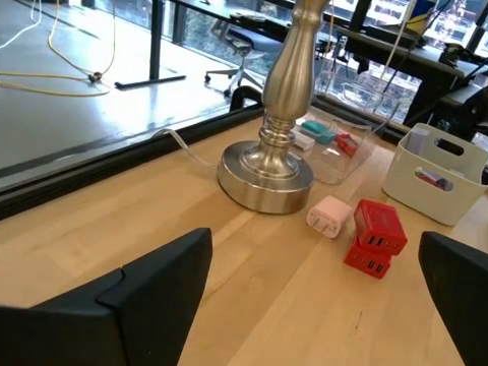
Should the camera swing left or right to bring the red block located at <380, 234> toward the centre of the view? Right
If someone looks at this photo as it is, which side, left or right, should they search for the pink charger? Right
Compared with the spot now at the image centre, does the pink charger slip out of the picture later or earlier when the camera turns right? Later
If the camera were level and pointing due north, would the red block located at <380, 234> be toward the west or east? East
